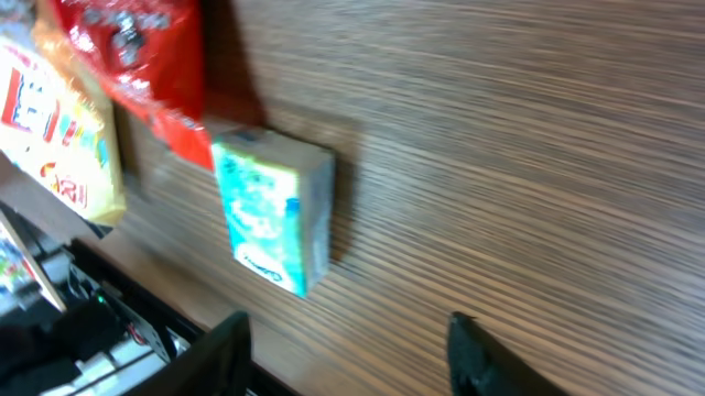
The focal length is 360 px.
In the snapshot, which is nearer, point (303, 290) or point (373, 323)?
point (303, 290)

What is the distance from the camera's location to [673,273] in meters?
0.103

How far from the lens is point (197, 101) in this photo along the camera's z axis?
0.161 m

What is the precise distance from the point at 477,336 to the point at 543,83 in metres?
0.071

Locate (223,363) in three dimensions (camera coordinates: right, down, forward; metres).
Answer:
(-0.026, 0.035, 0.074)

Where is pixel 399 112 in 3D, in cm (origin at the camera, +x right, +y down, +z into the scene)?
(1.8, -3.0, 12.8)

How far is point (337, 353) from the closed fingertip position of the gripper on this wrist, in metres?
0.159

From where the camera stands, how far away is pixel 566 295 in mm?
125

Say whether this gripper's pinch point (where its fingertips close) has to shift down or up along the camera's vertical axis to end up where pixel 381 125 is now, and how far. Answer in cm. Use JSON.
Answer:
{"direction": "up", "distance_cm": 6.2}

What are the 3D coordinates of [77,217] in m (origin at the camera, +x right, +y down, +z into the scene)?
(-0.342, 0.025, 0.446)

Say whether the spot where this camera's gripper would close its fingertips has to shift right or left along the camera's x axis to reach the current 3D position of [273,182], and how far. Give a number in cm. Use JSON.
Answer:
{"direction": "left", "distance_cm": 3.0}

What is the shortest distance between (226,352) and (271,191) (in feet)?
0.258

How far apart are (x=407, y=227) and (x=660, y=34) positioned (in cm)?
9.8

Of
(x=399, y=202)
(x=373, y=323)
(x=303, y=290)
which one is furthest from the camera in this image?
(x=373, y=323)

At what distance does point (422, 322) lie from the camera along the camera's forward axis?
0.175m

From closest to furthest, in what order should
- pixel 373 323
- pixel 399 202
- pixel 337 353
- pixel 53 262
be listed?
pixel 399 202 < pixel 373 323 < pixel 337 353 < pixel 53 262

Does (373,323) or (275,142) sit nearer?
(275,142)

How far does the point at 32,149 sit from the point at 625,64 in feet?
1.154

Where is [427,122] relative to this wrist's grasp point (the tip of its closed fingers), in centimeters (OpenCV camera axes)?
(2.8, -6.1, 2.9)

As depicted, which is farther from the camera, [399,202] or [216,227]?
[216,227]

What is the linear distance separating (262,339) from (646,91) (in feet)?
0.962

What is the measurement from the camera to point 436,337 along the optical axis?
175 mm

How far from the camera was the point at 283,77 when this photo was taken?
0.495ft

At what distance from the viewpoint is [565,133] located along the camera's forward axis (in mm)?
102

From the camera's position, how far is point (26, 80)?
0.831 feet

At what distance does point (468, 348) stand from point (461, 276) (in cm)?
7.3

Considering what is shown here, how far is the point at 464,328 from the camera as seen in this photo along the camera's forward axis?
8.2 cm
